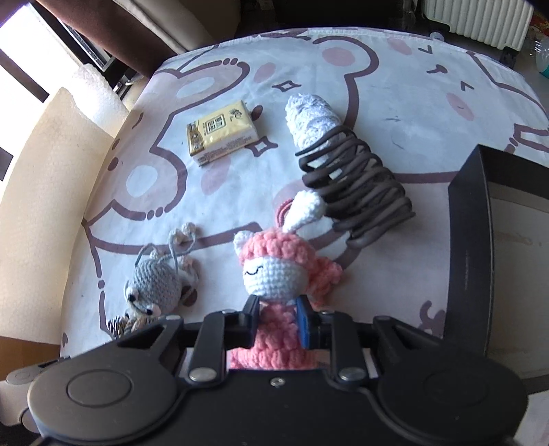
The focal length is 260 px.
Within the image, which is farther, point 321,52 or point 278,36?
point 278,36

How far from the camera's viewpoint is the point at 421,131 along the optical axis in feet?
0.73

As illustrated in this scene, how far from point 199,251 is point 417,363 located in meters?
0.21

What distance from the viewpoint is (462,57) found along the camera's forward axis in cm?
23.9

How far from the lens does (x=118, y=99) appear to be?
1.126 feet

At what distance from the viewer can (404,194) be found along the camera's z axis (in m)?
0.17

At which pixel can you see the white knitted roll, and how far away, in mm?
(312, 117), 207 mm

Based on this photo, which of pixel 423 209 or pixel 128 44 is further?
pixel 128 44

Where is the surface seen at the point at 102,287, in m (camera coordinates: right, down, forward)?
(-0.223, 0.061, 0.261)

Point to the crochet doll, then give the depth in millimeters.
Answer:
(275, 271), 120 millimeters

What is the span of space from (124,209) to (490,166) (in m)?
0.40

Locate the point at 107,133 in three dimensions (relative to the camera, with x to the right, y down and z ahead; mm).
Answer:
(-313, -192, 360)

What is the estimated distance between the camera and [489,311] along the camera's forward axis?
0.348 feet

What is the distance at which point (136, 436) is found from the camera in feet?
0.10

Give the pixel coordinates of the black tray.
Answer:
(470,240)

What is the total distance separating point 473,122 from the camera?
0.21m

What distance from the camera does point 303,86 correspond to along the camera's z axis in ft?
0.90

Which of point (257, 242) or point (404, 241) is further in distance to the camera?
point (404, 241)

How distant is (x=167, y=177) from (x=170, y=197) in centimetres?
2.9

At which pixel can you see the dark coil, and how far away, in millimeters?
(357, 192), 175 millimeters

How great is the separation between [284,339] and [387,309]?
107mm
